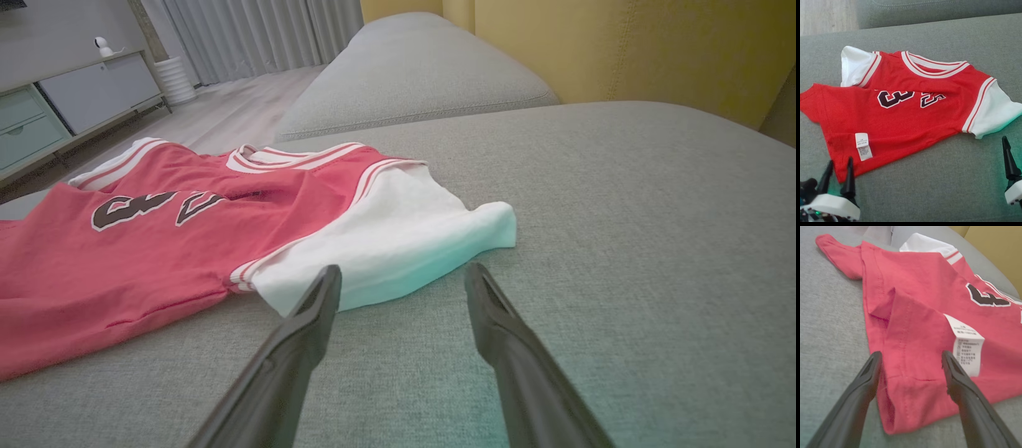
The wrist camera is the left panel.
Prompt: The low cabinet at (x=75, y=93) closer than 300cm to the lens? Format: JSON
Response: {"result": true}

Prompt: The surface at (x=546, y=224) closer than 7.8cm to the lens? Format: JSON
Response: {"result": false}

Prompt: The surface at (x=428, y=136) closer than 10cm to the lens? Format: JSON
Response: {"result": false}

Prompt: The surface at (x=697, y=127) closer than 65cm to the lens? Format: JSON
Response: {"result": true}

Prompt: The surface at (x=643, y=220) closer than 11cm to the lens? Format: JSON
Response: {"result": false}

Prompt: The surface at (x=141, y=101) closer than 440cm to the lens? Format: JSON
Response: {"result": true}

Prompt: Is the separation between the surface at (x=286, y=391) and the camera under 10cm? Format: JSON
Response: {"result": true}

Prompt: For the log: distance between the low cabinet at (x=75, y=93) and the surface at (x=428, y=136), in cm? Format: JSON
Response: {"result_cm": 257.5}

